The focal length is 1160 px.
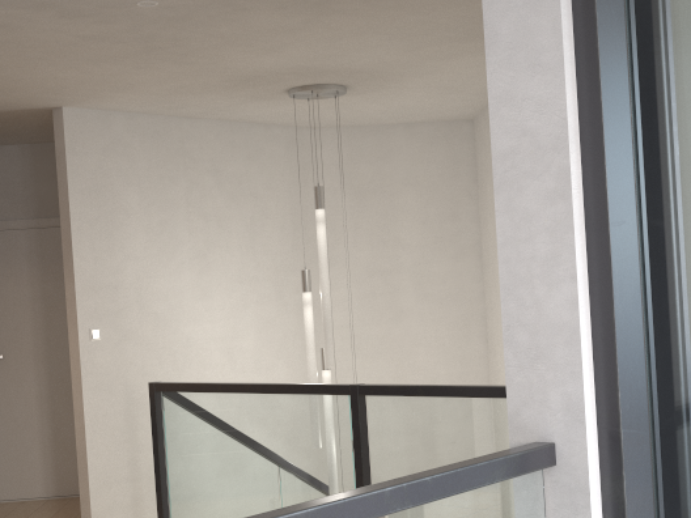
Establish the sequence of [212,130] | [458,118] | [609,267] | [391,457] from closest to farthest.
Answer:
[609,267]
[391,457]
[212,130]
[458,118]

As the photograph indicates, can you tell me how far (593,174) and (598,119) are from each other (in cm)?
12

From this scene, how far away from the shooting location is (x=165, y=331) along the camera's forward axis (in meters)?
7.79

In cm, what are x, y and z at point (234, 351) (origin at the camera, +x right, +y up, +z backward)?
(-78, -66, -823)

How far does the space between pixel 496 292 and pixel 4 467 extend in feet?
12.9

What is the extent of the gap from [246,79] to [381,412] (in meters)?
2.35

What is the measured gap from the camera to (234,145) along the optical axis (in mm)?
8369

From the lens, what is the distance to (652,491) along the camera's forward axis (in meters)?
2.50

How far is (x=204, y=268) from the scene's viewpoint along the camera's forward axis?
318 inches

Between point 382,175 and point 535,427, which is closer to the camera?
point 535,427

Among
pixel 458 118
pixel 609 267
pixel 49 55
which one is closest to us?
pixel 609 267

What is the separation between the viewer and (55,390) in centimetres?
886

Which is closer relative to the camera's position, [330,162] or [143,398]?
[143,398]

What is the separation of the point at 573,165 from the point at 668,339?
429 millimetres

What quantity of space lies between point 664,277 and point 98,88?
193 inches

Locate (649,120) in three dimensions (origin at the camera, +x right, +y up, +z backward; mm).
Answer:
(656, 297, -2498)

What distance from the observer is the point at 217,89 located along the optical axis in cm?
705

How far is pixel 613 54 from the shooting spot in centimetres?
248

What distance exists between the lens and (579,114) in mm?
2475

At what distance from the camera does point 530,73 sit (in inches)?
98.6

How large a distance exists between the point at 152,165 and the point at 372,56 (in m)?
2.11

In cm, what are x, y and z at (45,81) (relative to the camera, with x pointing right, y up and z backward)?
(-165, 97, -649)

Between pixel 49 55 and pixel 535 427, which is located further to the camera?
pixel 49 55
